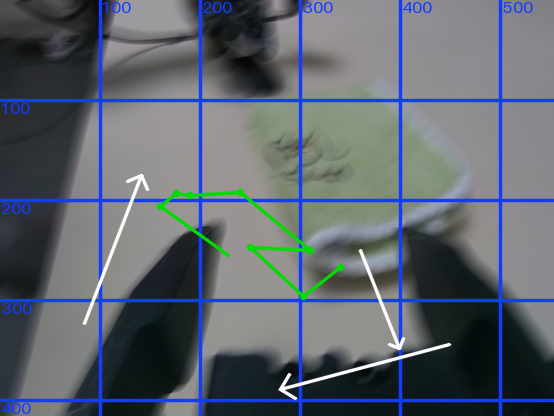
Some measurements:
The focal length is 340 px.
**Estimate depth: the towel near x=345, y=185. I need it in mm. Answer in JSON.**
{"estimate_mm": 220}

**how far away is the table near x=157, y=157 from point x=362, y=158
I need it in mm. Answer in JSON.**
{"estimate_mm": 163}

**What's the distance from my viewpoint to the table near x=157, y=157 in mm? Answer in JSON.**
{"estimate_mm": 278}

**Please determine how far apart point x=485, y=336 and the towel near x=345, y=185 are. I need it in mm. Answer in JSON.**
{"estimate_mm": 151}

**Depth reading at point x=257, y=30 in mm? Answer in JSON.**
{"estimate_mm": 325}

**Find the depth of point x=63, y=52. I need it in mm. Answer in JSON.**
{"estimate_mm": 2640}

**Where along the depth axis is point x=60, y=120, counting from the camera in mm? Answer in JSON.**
{"estimate_mm": 2019}

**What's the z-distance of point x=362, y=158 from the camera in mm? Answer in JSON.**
{"estimate_mm": 238}

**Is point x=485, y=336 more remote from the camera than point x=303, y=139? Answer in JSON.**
{"estimate": false}

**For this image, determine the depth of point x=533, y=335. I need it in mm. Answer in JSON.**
{"estimate_mm": 70}

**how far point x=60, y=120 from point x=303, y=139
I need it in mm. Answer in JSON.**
{"estimate_mm": 2245}

